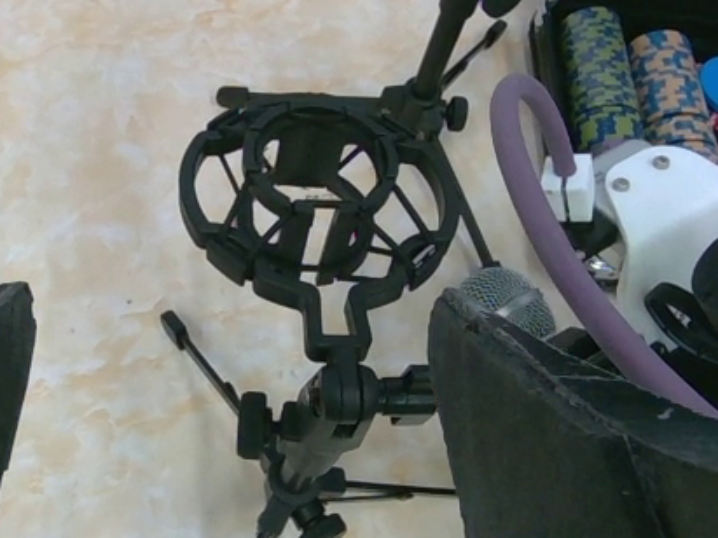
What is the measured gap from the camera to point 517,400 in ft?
0.357

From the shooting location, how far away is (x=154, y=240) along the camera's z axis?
43.3 centimetres

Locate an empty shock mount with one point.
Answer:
(324, 219)

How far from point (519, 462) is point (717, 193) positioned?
216 mm

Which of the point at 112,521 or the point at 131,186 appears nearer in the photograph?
the point at 112,521

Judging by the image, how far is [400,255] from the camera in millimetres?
251

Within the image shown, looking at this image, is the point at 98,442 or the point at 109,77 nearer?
the point at 98,442

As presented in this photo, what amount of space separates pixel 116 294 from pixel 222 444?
0.103 metres

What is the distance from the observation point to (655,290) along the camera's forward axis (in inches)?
11.42

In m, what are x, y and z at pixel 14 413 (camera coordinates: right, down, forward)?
(-0.063, 0.027, 0.133)

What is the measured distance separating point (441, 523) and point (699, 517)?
13.58 inches

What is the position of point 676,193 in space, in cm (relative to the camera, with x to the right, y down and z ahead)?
(11.2, -2.8, 29.4)

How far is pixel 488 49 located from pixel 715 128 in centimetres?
15.2

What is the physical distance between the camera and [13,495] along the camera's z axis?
0.358 meters

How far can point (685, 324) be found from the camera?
294 millimetres

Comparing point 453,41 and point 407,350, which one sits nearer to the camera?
point 453,41

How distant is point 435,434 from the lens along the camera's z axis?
418 mm

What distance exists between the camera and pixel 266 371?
41.3 centimetres
